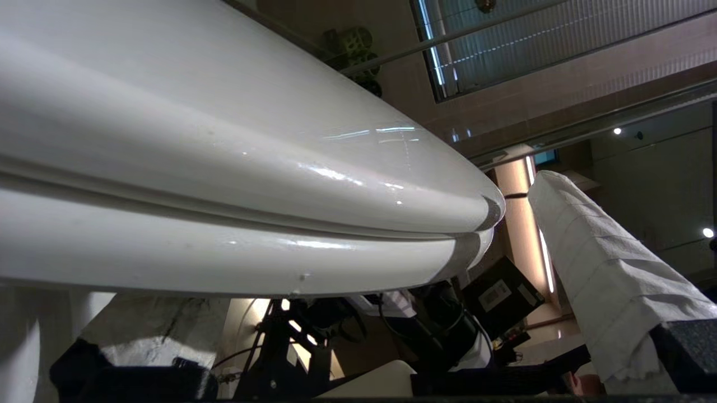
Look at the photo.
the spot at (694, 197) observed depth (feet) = 7
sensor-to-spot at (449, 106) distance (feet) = 5
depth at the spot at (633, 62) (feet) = 5
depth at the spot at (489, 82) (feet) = 5
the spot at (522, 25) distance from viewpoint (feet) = 5
